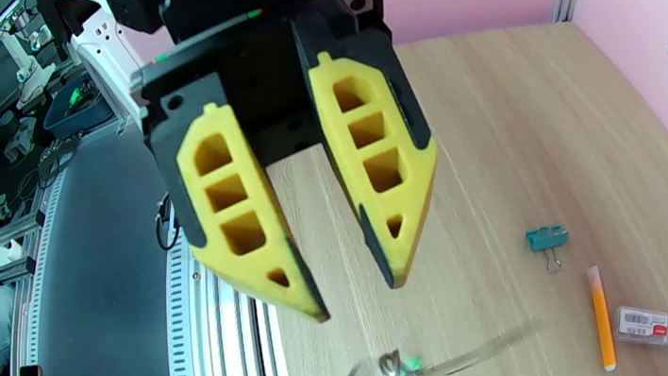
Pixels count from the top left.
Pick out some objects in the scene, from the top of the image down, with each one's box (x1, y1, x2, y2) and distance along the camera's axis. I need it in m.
blue plastic bin: [43, 73, 113, 139]; 0.676 m
teal binder clip: [526, 225, 569, 273]; 0.473 m
orange marker: [588, 266, 617, 371]; 0.407 m

